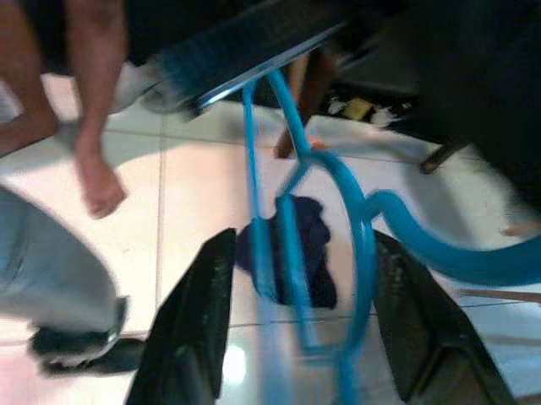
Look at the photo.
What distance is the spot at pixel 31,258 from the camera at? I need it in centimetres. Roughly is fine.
About 25 centimetres
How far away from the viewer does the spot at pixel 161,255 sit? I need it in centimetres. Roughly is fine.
About 78 centimetres
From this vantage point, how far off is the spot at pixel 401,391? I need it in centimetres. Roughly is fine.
About 8 centimetres
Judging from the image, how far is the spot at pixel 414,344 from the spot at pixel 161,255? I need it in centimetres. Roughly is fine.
About 77 centimetres
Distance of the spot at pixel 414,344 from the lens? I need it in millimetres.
About 75 millimetres
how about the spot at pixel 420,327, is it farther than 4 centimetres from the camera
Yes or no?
Yes
